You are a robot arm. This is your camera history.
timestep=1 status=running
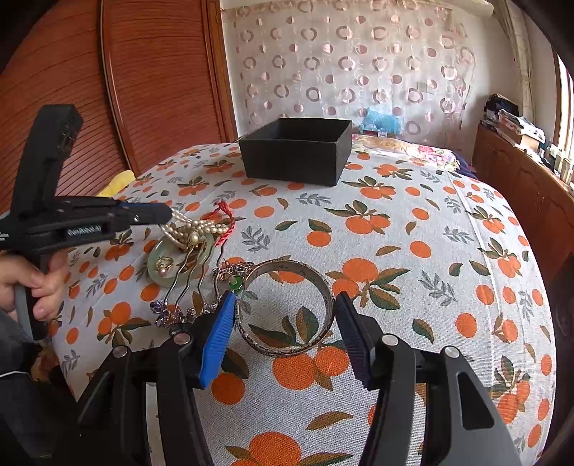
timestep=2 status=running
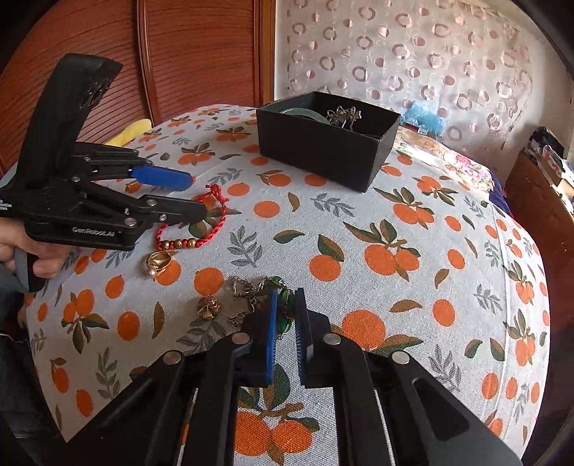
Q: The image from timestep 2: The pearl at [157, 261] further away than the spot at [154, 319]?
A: yes
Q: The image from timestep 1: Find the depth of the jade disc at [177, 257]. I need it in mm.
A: The jade disc at [177, 257] sits about 194 mm away.
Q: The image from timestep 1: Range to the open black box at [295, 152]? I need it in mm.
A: Roughly 244 mm from the viewpoint.
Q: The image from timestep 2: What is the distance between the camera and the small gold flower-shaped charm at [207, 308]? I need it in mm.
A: Estimated at 124 mm.
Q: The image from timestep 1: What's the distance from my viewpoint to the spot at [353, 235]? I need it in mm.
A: The spot at [353, 235] sits about 193 mm away.
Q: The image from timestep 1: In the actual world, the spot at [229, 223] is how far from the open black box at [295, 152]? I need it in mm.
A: Roughly 112 mm in a straight line.
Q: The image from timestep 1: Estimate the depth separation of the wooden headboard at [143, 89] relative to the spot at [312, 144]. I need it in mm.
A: The wooden headboard at [143, 89] is 438 mm farther back.
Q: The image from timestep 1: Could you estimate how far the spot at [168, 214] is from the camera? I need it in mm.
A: Roughly 190 mm.
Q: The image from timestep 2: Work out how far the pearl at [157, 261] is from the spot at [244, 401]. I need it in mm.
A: It comes to 114 mm.
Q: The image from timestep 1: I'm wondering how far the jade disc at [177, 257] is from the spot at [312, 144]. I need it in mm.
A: About 185 mm, straight-line.
